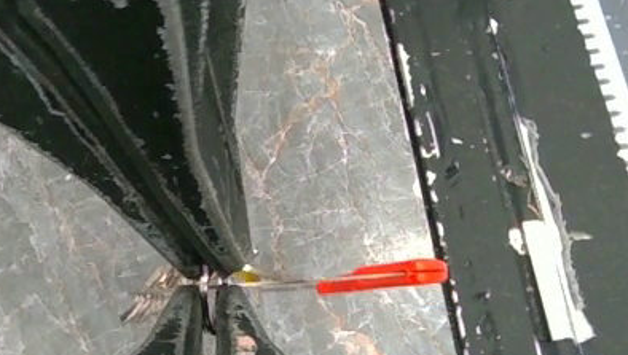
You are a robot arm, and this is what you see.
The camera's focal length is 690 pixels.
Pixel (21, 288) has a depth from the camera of 422 millimetres.
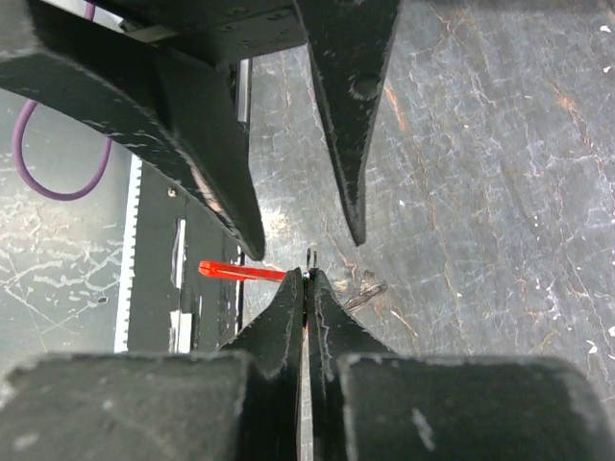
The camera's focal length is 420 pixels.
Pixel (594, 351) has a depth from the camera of 375 millimetres.
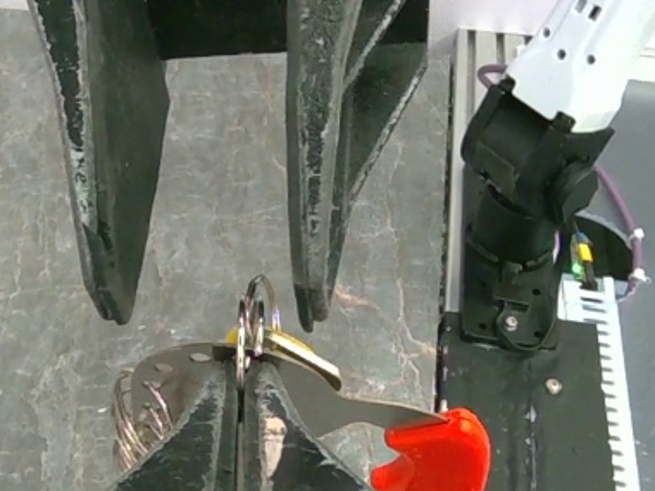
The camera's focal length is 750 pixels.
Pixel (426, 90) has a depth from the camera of 755 millimetres.
